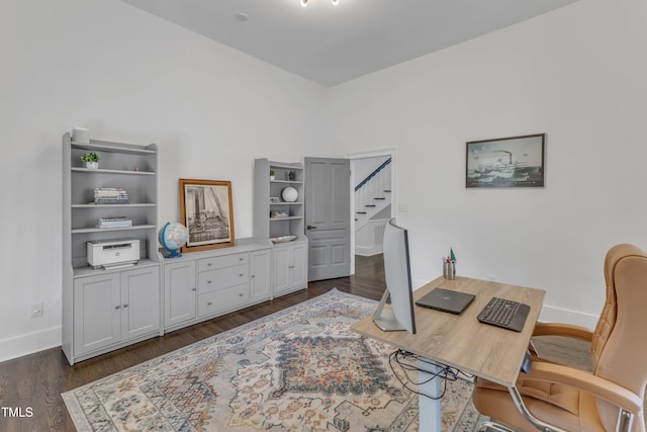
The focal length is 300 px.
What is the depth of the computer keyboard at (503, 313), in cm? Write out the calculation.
Edge pixels: (483, 308), (526, 319)
True size ≈ 24.0 cm
Apparent size = √((526 - 483)² + (319 - 308)²) = 44 px
Depth = focal length · true size / apparent size = 300 · 24.0 / 44 = 163.6 cm
